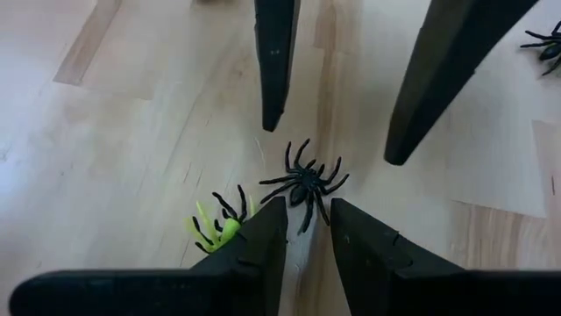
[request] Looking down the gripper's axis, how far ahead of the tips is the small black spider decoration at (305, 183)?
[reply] 0.8 cm
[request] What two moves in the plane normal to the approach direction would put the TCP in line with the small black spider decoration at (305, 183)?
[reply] left by 0.1 cm and up by 0.8 cm
